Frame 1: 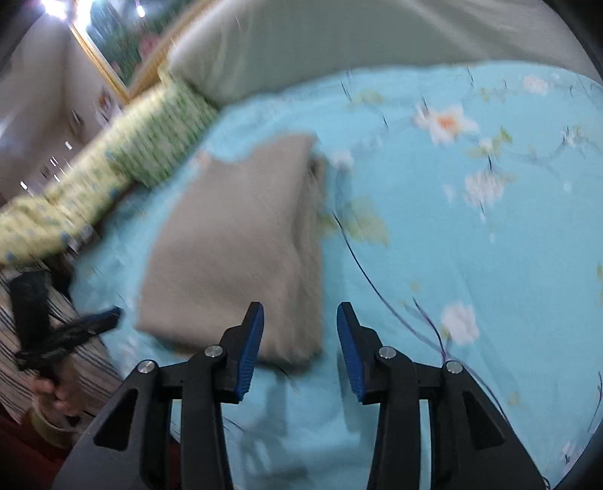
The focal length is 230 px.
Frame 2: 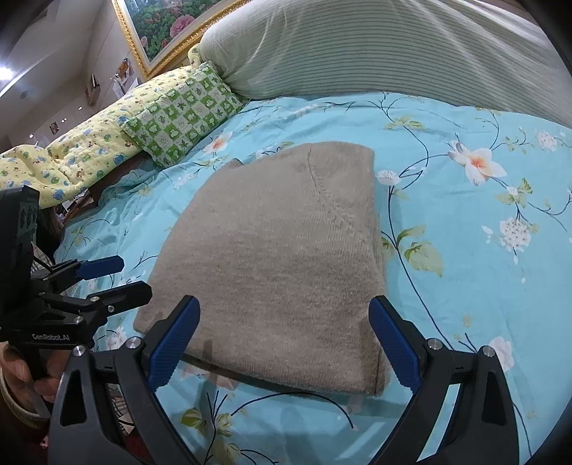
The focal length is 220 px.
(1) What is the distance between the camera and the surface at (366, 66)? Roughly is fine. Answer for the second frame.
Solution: 14 in
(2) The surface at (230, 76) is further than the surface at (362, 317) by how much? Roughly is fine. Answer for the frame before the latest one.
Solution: 13 in
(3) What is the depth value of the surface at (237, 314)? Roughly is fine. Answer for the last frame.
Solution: 6 in
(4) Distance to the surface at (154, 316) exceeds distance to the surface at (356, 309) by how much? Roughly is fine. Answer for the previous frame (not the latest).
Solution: 1 in
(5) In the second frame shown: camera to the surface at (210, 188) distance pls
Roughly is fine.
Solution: 9 in
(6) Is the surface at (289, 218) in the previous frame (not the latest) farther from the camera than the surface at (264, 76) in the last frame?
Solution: no
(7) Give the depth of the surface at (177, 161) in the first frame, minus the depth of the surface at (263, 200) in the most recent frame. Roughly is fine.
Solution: 14 in
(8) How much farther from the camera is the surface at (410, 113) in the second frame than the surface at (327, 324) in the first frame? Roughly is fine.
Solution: 5 in
